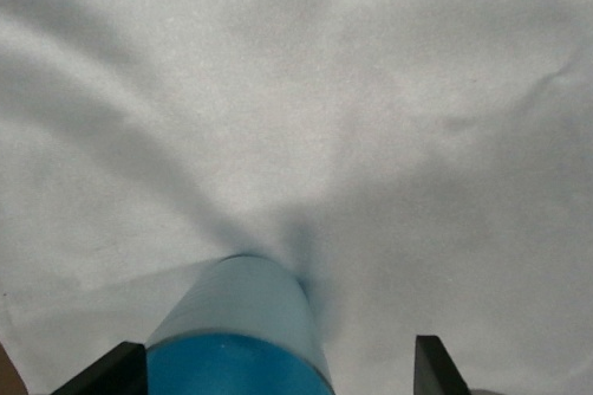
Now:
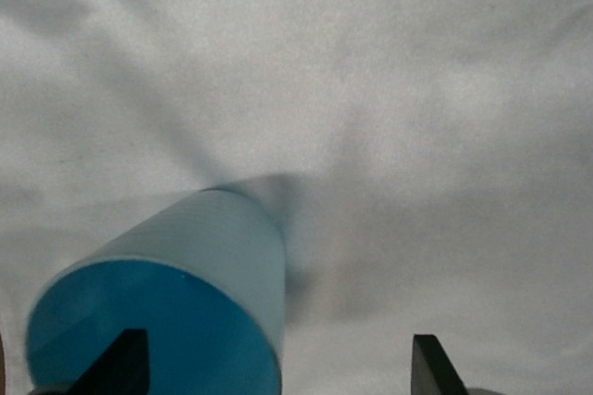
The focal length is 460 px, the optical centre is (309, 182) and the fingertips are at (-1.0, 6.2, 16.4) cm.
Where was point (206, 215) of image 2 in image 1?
[237, 278]
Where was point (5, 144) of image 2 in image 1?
[41, 239]
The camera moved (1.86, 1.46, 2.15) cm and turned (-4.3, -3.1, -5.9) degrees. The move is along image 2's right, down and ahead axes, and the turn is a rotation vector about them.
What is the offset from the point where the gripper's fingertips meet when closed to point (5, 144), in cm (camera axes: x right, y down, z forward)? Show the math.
In image 1: (41, 239)
Lens distortion: small
With the camera's turn undone = (41, 239) rotated by (4.3, 3.1, 5.9) degrees = (72, 178)
Disparity in x = 72 - 5 = 67 px
Pixels from centre = 72 - 309 = -237 px
Depth = (focal length × move right - pixels from centre × move ahead) / disparity = (460 × 1.86 - (-237) × 2.15) / 67 = (855.6 - (-509.55)) / 67 = 1365.15 / 67 = 20.4 cm
Right of the camera ≈ -13.7 cm
Down from the camera ≈ -1.7 cm
From the fingertips = (right, down, depth) - fingertips = (-13.7, -1.7, 20.4) - (-1.0, 6.2, 16.4) = (-12.7, -7.9, 4.0) cm
Between the fingers? no
